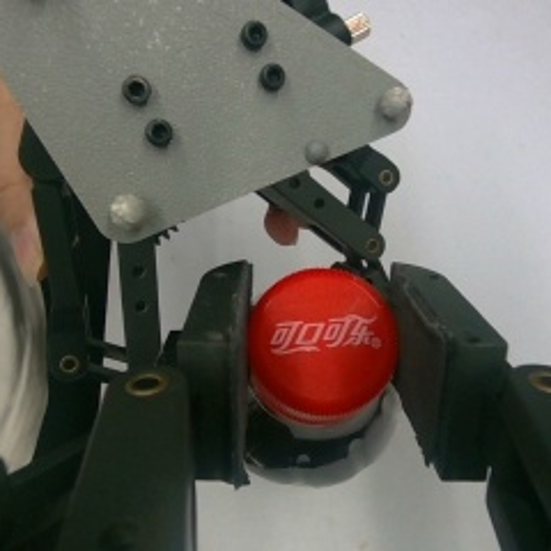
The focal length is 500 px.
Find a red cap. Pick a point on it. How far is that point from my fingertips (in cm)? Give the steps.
Where the fingertips would meet: at (316, 313), depth ≈ 11.2 cm
Red cap: at (322, 347), depth ≈ 9.5 cm
Forward = object depth − fingertip depth = 9.5 − 11.2 = -1.7 cm
Right of the fingertips ≈ 0.0 cm
Down from the fingertips ≈ 0.5 cm
Straight-line distance = √(forward² + right² + down²) = √((-1.7)² + 0.0² + 0.5²) = 1.8 cm
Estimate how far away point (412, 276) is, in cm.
10.3
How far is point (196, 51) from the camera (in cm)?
9.9
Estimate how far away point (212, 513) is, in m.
0.249
